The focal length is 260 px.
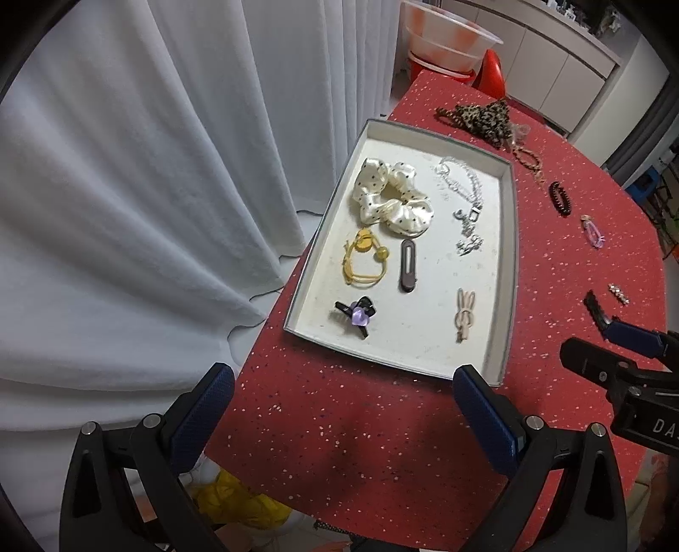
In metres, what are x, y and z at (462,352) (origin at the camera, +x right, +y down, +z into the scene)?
(0.122, 0.064, 0.243)

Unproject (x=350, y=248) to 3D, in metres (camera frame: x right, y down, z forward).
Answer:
(0.008, -0.042, 0.269)

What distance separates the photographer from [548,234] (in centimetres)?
28.1

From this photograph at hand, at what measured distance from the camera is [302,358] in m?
0.251

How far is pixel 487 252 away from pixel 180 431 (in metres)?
0.317

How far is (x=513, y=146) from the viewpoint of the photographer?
1.016 ft

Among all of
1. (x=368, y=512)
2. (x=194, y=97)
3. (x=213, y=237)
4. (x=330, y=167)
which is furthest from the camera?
(x=330, y=167)

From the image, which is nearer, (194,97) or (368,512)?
(368,512)

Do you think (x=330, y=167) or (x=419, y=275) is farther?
(x=330, y=167)

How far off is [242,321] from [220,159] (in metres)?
0.517

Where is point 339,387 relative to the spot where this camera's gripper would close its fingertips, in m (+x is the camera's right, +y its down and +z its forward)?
(-0.003, 0.060, 0.110)

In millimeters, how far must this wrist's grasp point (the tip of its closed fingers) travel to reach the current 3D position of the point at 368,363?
124

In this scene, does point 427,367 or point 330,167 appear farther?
point 330,167

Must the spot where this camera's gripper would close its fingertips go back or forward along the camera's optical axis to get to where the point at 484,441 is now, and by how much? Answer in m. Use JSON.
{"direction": "back", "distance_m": 0.055}

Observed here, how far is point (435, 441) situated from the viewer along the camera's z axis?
0.220 m

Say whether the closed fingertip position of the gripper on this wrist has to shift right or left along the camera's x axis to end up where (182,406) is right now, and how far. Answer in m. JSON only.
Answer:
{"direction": "left", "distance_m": 0.056}

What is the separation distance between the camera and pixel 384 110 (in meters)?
1.027

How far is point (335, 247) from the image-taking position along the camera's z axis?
10.93 inches

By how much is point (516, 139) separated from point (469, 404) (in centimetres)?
47.6

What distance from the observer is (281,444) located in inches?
8.85

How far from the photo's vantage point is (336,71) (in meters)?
0.446

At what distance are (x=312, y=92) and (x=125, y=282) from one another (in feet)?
1.647

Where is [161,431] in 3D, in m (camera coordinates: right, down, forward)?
(-0.059, 0.046, 0.061)

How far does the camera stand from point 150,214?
31.0 centimetres

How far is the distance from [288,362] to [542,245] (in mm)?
352

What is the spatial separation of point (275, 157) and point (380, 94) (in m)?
0.718

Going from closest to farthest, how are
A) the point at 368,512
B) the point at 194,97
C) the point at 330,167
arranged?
1. the point at 368,512
2. the point at 194,97
3. the point at 330,167
